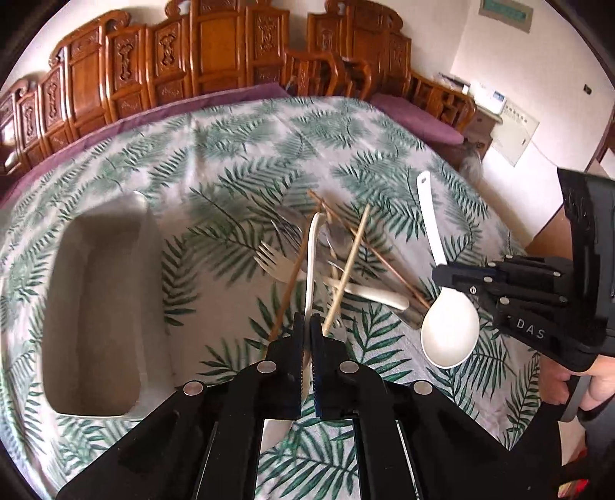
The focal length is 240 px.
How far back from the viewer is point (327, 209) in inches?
10.84

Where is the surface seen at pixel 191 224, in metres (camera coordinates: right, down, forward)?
(-0.131, -0.043, 0.243)

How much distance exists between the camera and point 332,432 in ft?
0.479

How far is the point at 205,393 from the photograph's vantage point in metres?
0.065

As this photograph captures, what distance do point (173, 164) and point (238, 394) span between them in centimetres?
36.5

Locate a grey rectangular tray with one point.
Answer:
(96, 308)

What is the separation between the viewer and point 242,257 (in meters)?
0.226

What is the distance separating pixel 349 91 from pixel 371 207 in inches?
28.30

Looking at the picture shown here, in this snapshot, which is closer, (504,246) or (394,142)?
(504,246)

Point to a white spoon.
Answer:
(312, 262)

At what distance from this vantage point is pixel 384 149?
15.79 inches

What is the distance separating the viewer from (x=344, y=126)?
0.440 m

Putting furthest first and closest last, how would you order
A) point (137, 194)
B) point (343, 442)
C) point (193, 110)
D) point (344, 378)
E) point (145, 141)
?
point (193, 110) → point (145, 141) → point (137, 194) → point (343, 442) → point (344, 378)

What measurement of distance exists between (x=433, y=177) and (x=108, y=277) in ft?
1.681

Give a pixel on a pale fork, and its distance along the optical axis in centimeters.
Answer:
[275, 260], 22.8 centimeters

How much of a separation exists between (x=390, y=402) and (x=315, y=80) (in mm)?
937

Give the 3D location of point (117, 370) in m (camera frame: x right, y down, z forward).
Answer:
(-0.168, 0.097, 0.142)

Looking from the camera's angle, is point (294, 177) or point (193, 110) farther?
point (193, 110)

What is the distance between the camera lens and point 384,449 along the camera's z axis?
4.4cm

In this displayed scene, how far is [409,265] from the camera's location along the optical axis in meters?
0.246
